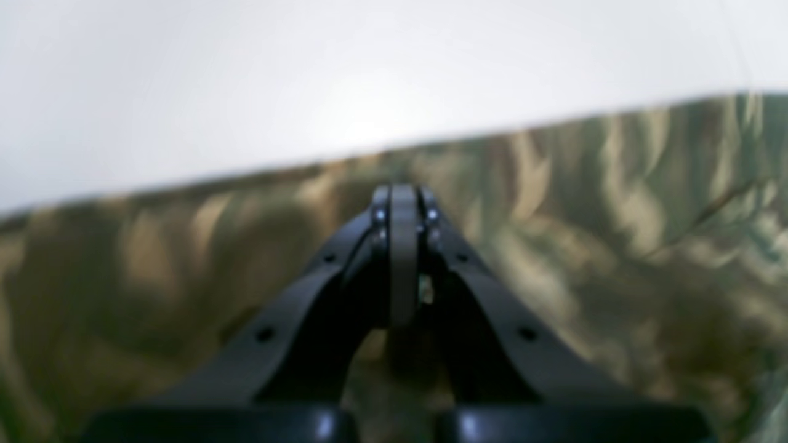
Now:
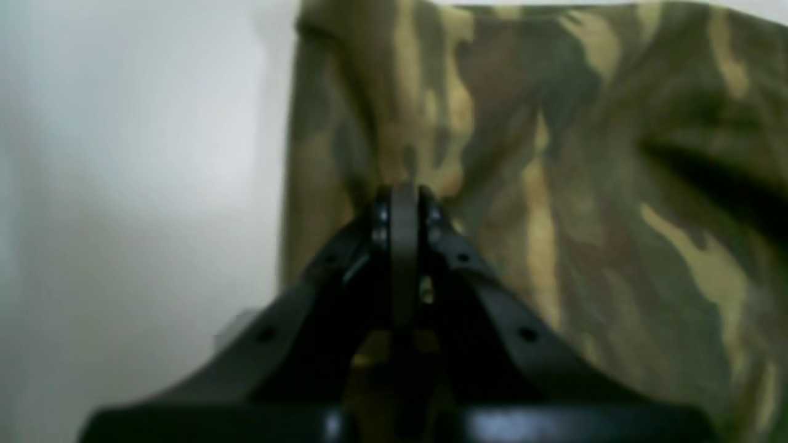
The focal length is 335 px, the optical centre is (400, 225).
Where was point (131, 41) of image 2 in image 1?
out of view
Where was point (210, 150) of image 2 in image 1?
out of view
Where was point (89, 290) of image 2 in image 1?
out of view
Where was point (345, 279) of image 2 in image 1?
on the gripper
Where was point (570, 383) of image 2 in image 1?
on the gripper
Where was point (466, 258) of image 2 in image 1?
on the gripper
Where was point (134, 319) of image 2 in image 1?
out of view
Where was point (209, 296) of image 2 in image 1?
out of view
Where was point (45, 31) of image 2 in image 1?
out of view
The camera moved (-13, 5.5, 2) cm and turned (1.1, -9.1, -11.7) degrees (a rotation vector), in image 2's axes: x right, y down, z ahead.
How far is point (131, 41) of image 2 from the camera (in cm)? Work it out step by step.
In image 1: out of view, so can't triangulate
Depth by eye ~ 12.7 cm
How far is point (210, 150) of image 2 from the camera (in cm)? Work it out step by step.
In image 1: out of view, so can't triangulate
Depth by eye ~ 12.7 cm
